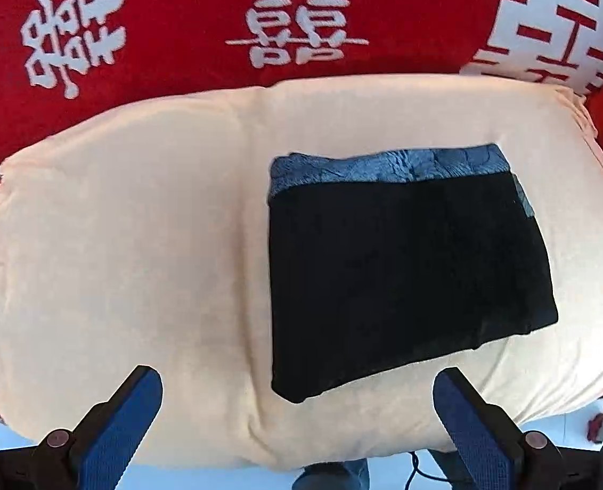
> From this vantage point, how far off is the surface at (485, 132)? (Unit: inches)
15.3
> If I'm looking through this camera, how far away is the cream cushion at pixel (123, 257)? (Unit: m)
0.354
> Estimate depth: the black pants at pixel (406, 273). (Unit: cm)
29.0
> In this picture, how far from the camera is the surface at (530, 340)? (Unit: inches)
11.8
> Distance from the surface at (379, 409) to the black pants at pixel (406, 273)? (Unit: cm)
14.2
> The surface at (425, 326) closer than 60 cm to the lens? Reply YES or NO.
YES
